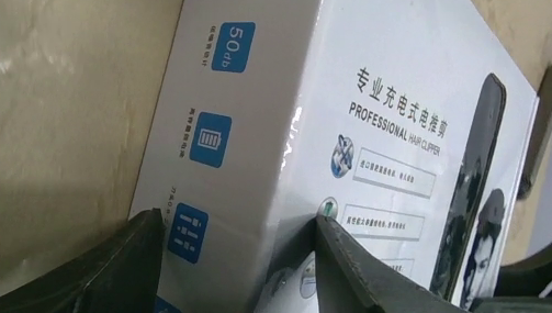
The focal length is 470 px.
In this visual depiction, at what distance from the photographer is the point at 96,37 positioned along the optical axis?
142 millimetres

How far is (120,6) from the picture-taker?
0.480ft

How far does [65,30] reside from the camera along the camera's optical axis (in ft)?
0.442

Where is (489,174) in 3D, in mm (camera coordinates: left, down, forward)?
(-122, 10, 272)

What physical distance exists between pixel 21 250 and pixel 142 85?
0.064 meters

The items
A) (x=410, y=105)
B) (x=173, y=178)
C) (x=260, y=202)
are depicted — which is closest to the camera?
(x=260, y=202)

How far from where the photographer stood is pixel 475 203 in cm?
26.2

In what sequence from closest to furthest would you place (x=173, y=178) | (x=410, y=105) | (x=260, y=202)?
(x=260, y=202)
(x=173, y=178)
(x=410, y=105)

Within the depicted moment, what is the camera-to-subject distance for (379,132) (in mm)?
163

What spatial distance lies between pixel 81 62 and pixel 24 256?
0.199 feet

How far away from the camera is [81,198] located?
0.149 meters

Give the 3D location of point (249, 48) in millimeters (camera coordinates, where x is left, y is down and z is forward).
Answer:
(8, -32, 139)

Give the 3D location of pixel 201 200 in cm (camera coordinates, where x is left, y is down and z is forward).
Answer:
(2.3, 1.3, 14.1)

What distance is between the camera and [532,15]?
50.8cm

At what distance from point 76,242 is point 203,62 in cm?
7.1

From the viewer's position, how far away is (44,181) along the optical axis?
0.139 metres

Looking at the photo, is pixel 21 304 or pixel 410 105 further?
pixel 410 105

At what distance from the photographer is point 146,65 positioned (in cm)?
15.8

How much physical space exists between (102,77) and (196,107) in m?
0.031

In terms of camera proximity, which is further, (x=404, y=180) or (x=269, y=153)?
(x=404, y=180)

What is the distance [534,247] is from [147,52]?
0.742m

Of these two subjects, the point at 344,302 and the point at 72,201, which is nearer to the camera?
the point at 344,302

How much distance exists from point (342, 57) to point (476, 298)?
231 millimetres
